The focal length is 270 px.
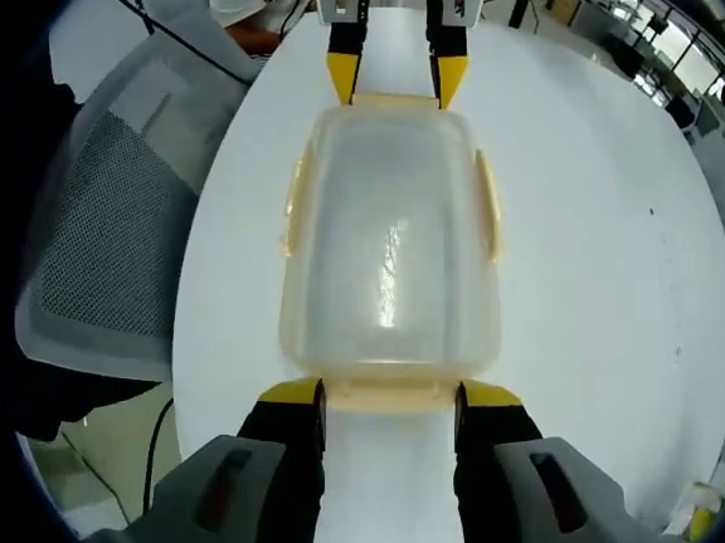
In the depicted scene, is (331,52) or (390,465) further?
(390,465)

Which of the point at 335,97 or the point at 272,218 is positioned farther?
the point at 335,97

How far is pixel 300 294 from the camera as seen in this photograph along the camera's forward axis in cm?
18.0

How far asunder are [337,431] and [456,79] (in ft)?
0.873

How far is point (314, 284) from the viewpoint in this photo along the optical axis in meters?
0.180

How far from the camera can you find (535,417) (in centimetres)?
16.3

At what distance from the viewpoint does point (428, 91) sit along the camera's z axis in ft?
0.849

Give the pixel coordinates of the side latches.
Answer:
(486, 204)

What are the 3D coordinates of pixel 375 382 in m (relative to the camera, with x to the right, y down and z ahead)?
(0.005, 0.049, 0.111)

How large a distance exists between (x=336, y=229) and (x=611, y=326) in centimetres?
27.7

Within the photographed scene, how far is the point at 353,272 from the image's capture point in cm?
18.0

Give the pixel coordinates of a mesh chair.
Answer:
(111,223)

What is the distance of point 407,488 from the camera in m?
0.158

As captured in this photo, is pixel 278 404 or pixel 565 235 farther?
pixel 565 235

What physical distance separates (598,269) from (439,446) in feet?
0.741

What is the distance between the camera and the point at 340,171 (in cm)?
20.3

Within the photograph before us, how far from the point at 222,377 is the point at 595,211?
1.343ft

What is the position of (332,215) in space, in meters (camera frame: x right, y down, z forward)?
(-0.022, -0.041, 0.194)

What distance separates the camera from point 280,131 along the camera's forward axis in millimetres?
255
